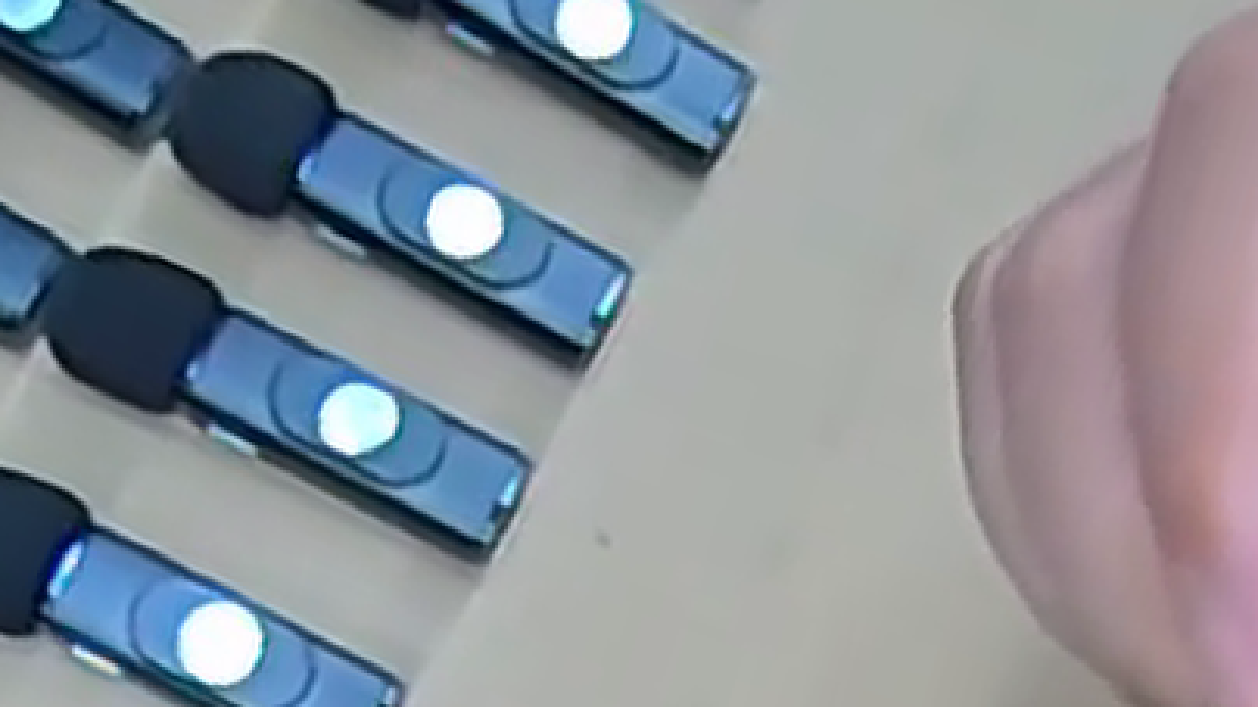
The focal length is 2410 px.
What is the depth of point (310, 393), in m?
0.310
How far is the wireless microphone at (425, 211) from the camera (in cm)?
32.5
